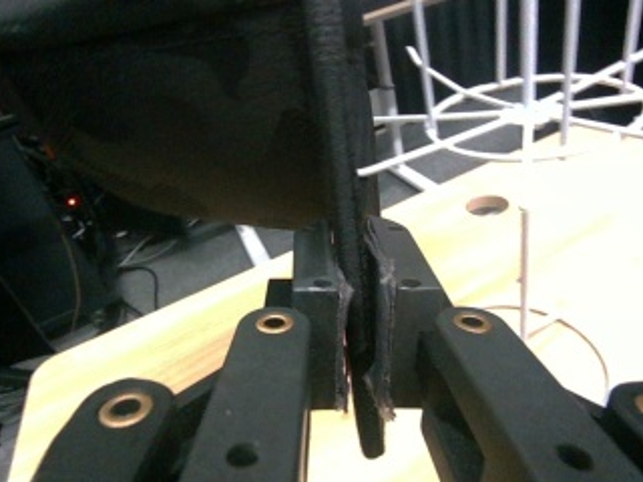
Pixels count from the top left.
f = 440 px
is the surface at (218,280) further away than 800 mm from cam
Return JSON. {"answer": true}
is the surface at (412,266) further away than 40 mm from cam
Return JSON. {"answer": true}
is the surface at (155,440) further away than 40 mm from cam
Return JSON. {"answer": true}
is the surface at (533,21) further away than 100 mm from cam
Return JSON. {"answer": true}
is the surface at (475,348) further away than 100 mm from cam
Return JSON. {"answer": false}
